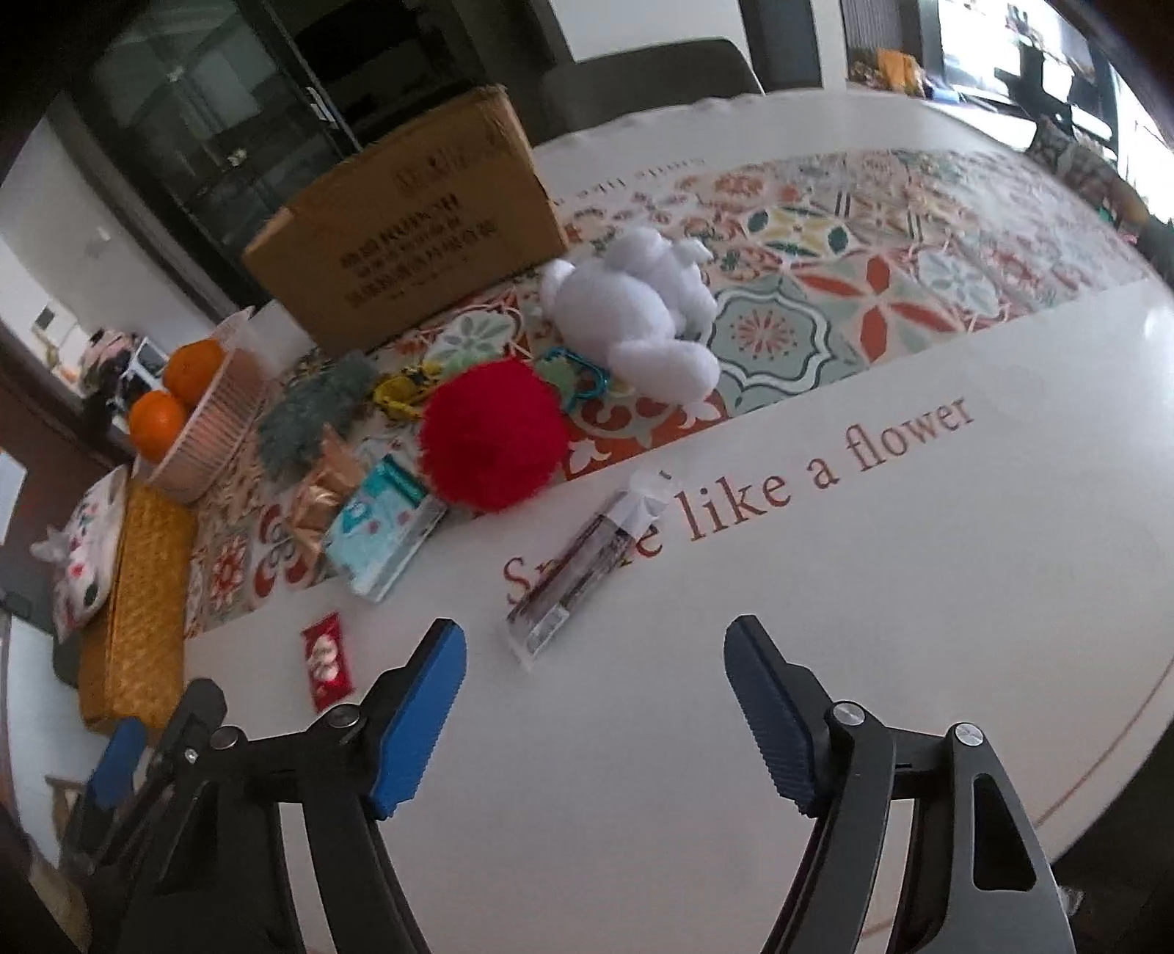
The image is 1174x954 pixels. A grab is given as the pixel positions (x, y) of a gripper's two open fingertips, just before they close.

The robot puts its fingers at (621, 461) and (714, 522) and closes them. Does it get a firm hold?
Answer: No

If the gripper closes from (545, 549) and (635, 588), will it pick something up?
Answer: Yes

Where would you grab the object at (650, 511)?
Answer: [[553, 539], [621, 597]]

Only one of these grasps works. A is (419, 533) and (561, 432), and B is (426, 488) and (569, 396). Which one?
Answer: B

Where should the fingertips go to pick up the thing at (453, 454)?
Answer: [[425, 482], [565, 392]]

